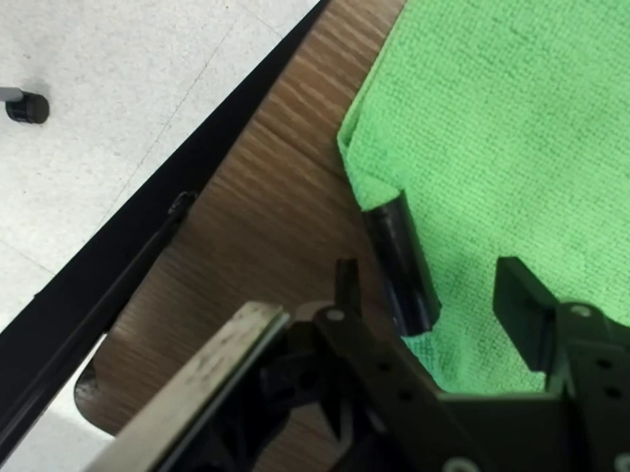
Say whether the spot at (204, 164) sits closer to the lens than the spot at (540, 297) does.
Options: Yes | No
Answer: No
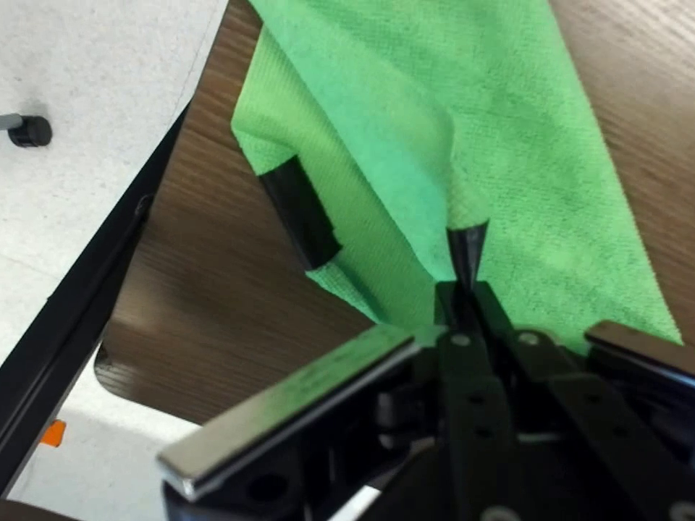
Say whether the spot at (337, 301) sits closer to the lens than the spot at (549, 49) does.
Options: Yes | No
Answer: No
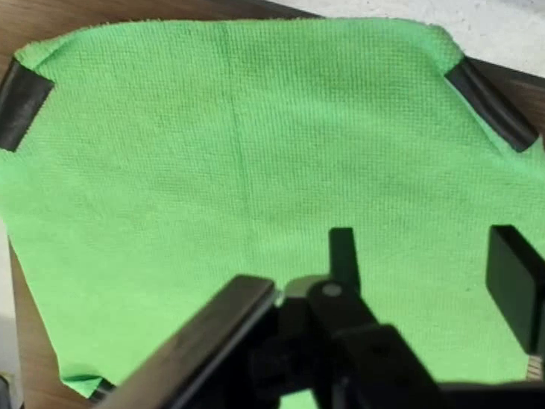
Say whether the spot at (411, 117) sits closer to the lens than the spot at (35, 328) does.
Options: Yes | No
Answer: Yes
